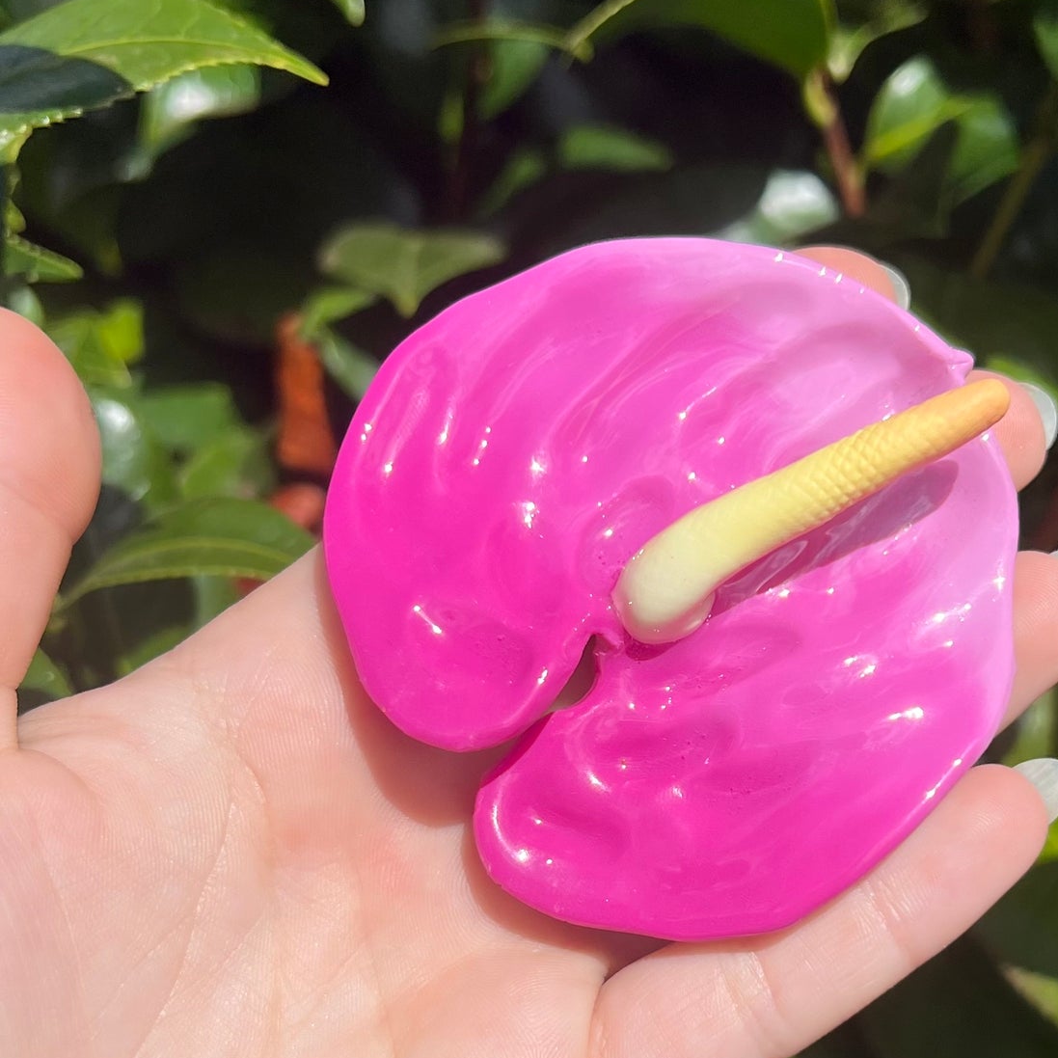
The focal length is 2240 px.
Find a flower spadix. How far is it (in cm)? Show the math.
Position in the image: (787, 510)
Edges: (617, 609), (1003, 385)
Size in the image = √((1003 - 617)² + (609 - 385)²) = 446 px
True size ≈ 4.8 cm
Depth = focal length × true size / size in the image = 2240 × 4.8 / 446 = 24.1 cm
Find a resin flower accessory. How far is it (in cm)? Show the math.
Position in the image: (680, 575)
Edges: (487, 290), (879, 858)
Size in the image = √((879 - 487)² + (858 - 290)²) = 690 px
True size ≈ 7.6 cm
Depth = focal length × true size / size in the image = 2240 × 7.6 / 690 = 24.7 cm
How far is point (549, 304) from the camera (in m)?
0.25
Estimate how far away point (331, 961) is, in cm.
25.2
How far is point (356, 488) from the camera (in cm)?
24.2
